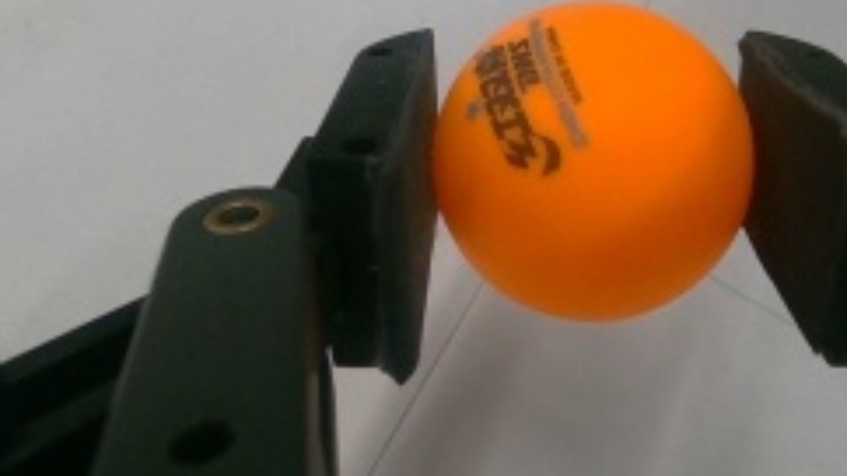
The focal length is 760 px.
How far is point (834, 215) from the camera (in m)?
0.082
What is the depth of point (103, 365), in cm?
7.3
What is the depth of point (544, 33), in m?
0.084
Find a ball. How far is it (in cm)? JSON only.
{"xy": [593, 162], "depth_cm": 7.7}
